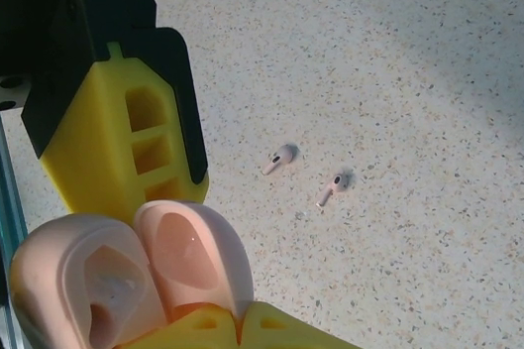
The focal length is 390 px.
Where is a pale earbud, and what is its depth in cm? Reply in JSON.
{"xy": [284, 156], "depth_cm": 34.5}
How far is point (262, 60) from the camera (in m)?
0.404
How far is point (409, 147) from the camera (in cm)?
31.2
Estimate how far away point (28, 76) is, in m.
0.113
